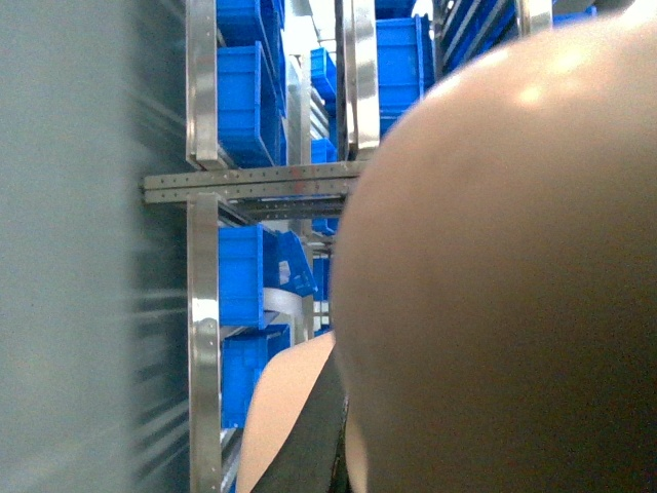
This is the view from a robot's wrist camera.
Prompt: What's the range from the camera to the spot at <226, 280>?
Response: 1.35 m

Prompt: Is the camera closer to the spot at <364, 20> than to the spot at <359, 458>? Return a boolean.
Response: False

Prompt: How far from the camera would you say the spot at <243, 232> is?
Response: 1.35 m

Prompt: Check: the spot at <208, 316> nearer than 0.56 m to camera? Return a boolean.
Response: False

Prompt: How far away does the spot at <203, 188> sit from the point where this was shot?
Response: 1.46 m

